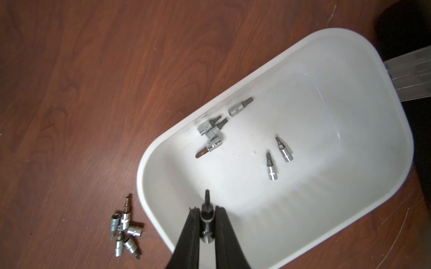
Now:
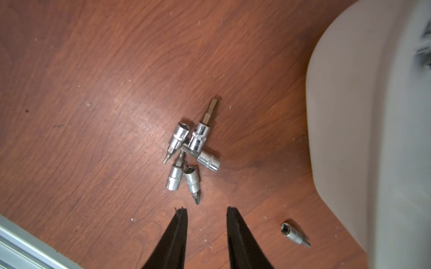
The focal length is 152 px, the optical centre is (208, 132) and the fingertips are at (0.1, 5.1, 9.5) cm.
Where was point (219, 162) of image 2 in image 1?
[143, 228]
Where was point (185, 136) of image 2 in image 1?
[118, 222]
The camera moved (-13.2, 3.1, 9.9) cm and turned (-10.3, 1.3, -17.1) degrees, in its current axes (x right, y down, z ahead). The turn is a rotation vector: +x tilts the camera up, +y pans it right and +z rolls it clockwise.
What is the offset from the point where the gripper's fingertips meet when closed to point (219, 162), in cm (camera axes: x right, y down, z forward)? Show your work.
Match in image 1: (143, 228)
Lens distortion: small
Corrected for the turn = (143, 228) rotated by (10.3, -1.3, 17.1) degrees = (124, 173)
Parallax in x = 124 - 219 = -95 px
Pixels from centre = 124 - 208 = -84 px
Depth = (focal length * move right - pixels from centre * move ahead) / parallax = (152 * (-13.2) - (-84) * 9.9) / (-95) = (-2006.4 - (-831.6)) / (-95) = -1174.8 / (-95) = 12.4 cm
Right of the camera = (x - centre x) * depth / focal length = (219 - 208) * 12.4 / 152 = 0.9 cm
Down from the camera = (y - centre y) * depth / focal length = (162 - 132) * 12.4 / 152 = 2.4 cm
Offset = (right, down, depth) - fingertips = (0.9, 2.4, 12.4) - (0.1, 5.1, 9.5) = (0.8, -2.7, 2.9) cm
Between the fingers? no
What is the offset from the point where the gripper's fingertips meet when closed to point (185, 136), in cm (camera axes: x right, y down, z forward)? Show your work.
Match in image 1: (118, 222)
Lens distortion: small
Corrected for the turn = (118, 222) rotated by (10.3, -1.3, 17.1) degrees = (102, 161)
Parallax in x = 102 - 185 = -83 px
Pixels from centre = 102 - 208 = -106 px
Depth = (focal length * move right - pixels from centre * move ahead) / parallax = (152 * (-13.2) - (-106) * 9.9) / (-83) = (-2006.4 - (-1049.4)) / (-83) = -957 / (-83) = 11.5 cm
Right of the camera = (x - centre x) * depth / focal length = (185 - 208) * 11.5 / 152 = -1.7 cm
Down from the camera = (y - centre y) * depth / focal length = (136 - 132) * 11.5 / 152 = 0.3 cm
Offset = (right, down, depth) - fingertips = (-1.7, 0.3, 11.5) - (0.1, 5.1, 9.5) = (-1.8, -4.8, 2.0) cm
Between the fingers? no
